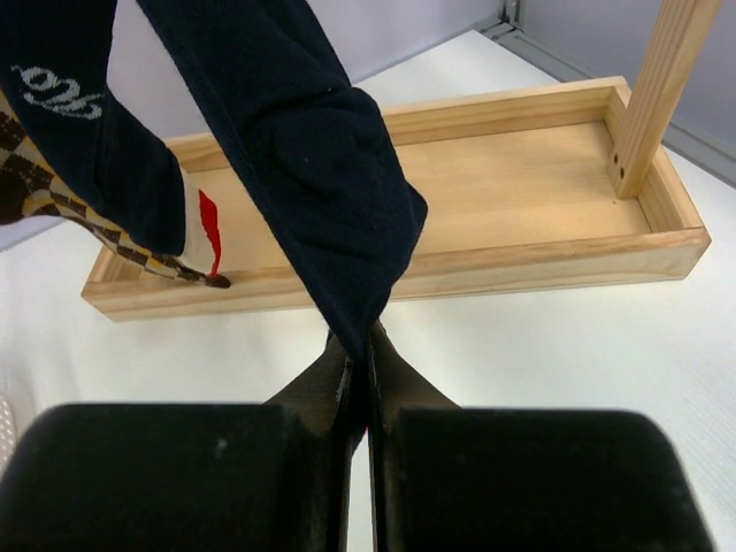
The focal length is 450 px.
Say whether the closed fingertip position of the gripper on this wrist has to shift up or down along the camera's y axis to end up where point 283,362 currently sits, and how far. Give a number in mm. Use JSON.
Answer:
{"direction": "down", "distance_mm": 59}

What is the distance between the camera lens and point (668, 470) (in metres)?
0.032

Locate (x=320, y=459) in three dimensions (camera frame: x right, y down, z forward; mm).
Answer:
(-5, 20, 49)

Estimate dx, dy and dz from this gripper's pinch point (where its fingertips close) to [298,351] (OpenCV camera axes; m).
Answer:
(-0.062, 0.049, 0.270)

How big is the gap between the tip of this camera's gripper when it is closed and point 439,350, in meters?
0.259

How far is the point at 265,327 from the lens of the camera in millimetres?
441

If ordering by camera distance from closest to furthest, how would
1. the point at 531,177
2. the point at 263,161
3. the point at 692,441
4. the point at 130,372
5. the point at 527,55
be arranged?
1. the point at 263,161
2. the point at 692,441
3. the point at 130,372
4. the point at 531,177
5. the point at 527,55

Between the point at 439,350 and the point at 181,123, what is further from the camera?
the point at 181,123

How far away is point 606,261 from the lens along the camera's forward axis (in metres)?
0.375

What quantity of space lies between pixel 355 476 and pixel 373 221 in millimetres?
69

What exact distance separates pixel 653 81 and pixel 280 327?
385 mm

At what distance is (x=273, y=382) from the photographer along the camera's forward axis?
40.5 centimetres

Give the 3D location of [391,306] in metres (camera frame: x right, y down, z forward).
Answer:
(0.021, 0.027, 0.429)

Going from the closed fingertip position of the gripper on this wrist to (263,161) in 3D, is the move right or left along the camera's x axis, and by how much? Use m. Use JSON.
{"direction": "left", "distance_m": 0.025}

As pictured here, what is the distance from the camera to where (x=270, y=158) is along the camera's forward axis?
0.404 ft

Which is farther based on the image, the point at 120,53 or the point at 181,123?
the point at 181,123

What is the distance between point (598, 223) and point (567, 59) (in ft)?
1.096

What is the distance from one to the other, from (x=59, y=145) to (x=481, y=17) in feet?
2.332

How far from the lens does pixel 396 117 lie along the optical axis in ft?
1.708

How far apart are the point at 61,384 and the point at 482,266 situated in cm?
42.2

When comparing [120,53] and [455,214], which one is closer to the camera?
[455,214]

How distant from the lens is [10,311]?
0.512 m

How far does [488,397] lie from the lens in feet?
1.200

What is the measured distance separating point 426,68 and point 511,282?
0.394m

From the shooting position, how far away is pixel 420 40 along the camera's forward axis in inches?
26.94

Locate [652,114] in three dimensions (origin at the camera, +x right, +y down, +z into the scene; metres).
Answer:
(0.234, -0.135, 0.368)

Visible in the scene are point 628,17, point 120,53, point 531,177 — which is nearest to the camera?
point 531,177
